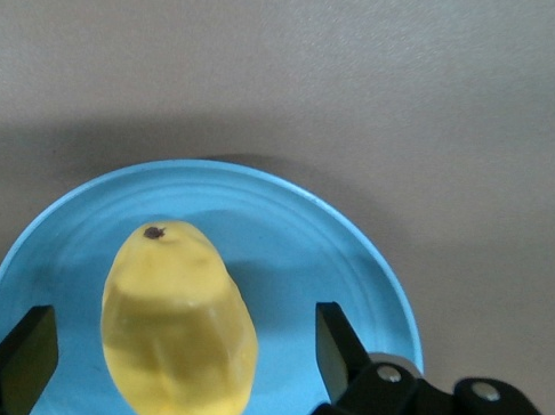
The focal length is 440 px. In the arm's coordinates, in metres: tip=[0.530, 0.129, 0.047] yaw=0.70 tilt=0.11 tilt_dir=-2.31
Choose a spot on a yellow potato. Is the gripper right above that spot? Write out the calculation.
Yellow potato: pixel (179, 332)
Spot straight below the gripper: (187, 317)
Error right in the picture ≈ -0.002 m
Error up in the picture ≈ -0.002 m
Picture right, in the arm's axes = (cos(yaw), sin(yaw)) = (cos(0.70), sin(0.70)) = (0.765, 0.644)
Picture up, in the arm's axes = (-sin(yaw), cos(yaw)) = (-0.644, 0.765)
Move = error right × picture right + error up × picture up = -0.002 × (0.765, 0.644) + (-0.002) × (-0.644, 0.765) = (0.000, -0.003) m
Goal = tip + move = (0.530, 0.129) + (0.000, -0.003) = (0.530, 0.126) m
Length of the move = √(0.000² + (-0.003)²) = 0.003 m
Lined up (within 0.02 m)? 0.003 < 0.02, so yes
